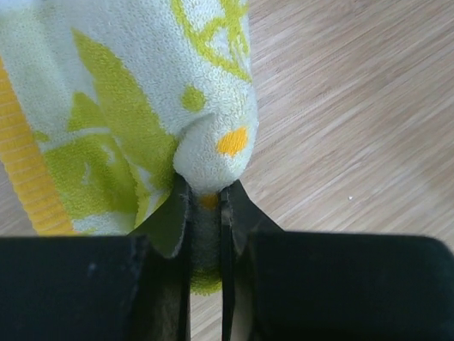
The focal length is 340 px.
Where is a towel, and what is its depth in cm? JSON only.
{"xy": [106, 76], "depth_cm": 11.1}
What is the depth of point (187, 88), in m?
0.106
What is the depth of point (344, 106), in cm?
18.8
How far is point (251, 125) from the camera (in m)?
0.116
